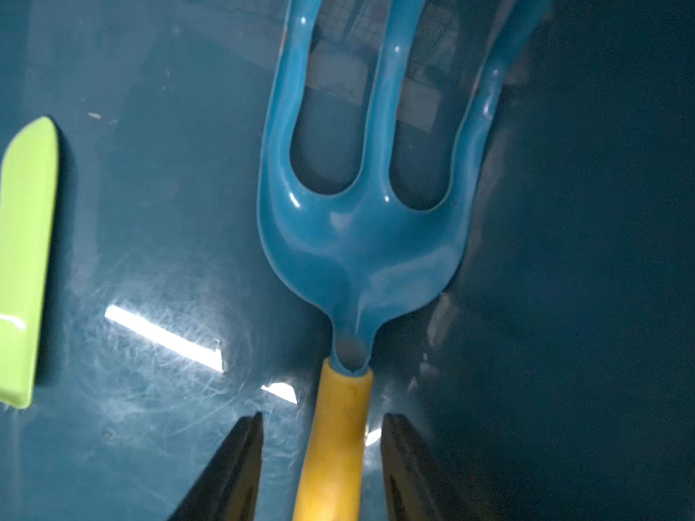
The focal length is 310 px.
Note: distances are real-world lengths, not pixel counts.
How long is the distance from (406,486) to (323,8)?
0.12m

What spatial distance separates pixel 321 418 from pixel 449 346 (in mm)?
49

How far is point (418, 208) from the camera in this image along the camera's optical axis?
0.10m

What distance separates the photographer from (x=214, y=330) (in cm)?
10.2

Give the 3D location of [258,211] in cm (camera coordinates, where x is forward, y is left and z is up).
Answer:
(9.4, 2.8, 1.4)

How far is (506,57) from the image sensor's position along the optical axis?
0.334 ft

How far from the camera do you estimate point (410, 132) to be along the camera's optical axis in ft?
0.33

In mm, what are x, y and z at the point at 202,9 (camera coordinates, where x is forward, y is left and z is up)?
(86, 43, 69)

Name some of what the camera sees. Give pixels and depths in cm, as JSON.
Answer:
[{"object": "storage box", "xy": [156, 180], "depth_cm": 9.2}, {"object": "hand rake", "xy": [362, 244], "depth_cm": 10.0}]

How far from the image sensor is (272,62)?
0.300 feet

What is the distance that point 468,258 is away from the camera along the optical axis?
108mm

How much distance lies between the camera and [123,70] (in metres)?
0.09

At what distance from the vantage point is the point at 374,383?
0.370 ft

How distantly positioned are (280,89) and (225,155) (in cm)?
2.5

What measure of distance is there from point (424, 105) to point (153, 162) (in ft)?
0.28
